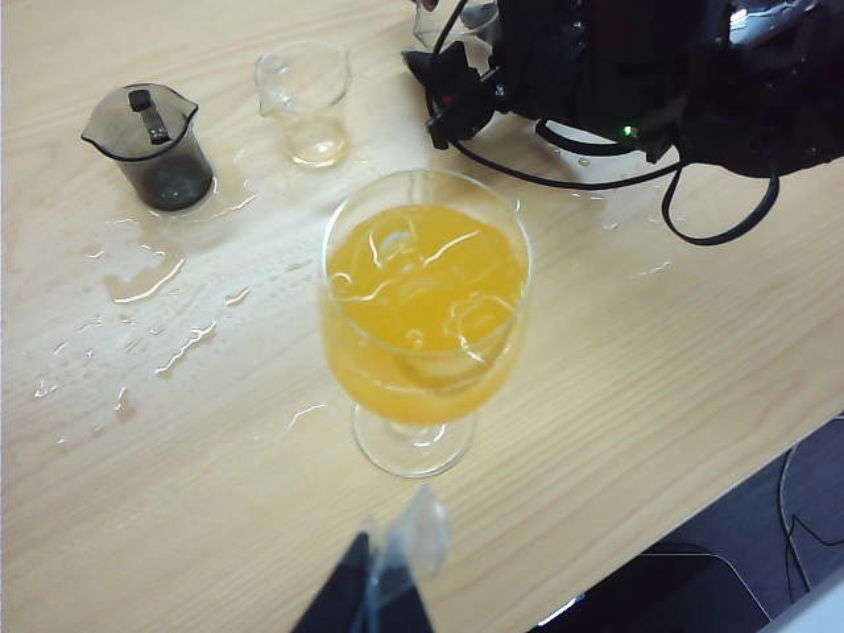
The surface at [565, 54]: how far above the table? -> 9.8 cm
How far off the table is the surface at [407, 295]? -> 18.0 cm
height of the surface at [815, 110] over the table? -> 13.9 cm
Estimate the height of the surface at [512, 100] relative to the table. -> 5.4 cm
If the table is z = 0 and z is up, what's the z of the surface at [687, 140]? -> 8.8 cm
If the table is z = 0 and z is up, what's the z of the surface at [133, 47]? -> 0.0 cm
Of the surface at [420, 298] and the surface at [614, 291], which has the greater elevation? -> The surface at [420, 298]
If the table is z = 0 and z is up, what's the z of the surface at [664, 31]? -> 14.3 cm
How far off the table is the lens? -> 35.5 cm
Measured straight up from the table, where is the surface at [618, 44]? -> 12.8 cm
